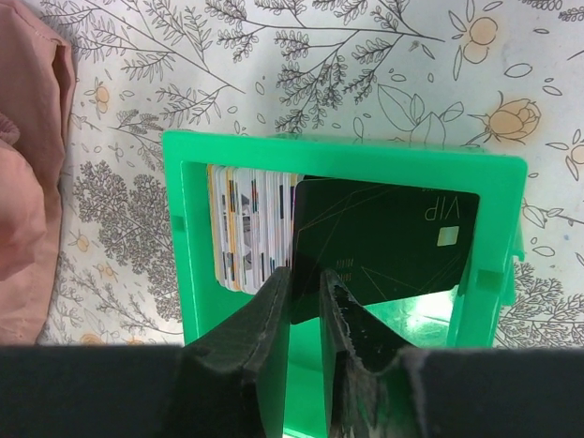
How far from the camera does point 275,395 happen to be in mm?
82

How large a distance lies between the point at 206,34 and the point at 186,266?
0.417 feet

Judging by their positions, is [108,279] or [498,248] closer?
[498,248]

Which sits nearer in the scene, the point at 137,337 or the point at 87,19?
the point at 87,19

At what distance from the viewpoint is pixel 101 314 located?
1.091 feet

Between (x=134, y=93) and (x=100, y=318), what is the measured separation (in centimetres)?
18.9

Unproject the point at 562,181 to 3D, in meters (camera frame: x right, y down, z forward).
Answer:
(0.113, -0.016, 0.164)

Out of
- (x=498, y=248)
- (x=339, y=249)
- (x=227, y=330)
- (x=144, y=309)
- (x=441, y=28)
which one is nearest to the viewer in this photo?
(x=227, y=330)

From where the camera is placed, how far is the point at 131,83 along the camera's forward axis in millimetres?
246

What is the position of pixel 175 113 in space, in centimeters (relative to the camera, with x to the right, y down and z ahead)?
(-6.7, -6.1, 23.9)

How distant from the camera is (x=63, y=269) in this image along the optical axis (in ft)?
1.104

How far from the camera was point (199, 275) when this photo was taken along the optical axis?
164 millimetres

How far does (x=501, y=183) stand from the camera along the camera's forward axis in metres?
0.107

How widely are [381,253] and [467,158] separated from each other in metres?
0.050

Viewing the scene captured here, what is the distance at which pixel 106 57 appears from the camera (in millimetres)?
249

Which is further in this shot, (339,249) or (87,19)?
(87,19)

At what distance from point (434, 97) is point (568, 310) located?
114 millimetres

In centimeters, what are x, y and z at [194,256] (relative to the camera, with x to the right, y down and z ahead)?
(-3.8, 1.5, 16.0)

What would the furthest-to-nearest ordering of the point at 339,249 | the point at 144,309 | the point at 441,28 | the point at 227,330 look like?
the point at 144,309 → the point at 441,28 → the point at 339,249 → the point at 227,330

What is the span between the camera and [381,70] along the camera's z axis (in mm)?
182

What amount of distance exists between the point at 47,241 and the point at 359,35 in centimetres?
27.7

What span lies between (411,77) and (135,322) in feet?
0.865

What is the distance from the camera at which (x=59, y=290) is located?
34.7 cm
